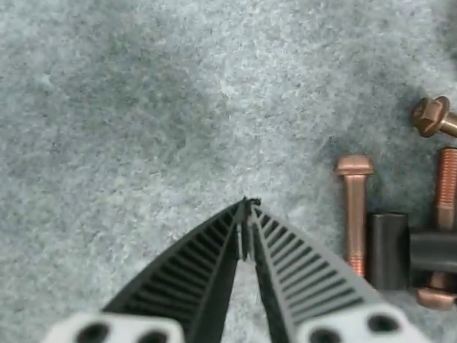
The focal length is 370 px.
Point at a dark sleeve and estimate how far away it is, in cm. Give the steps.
Location: (386, 250)
Opposite edges: (387, 213), (387, 290)
Span in the image = 290 - 213 = 77 px
Real span ≈ 3.4 cm
Depth = focal length × real span / span in the image = 370 × 3.4 / 77 = 16.3 cm
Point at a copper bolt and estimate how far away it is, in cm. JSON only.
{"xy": [354, 208], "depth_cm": 17.1}
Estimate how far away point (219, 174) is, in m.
0.18
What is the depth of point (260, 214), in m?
0.12
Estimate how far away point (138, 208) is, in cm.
17.5
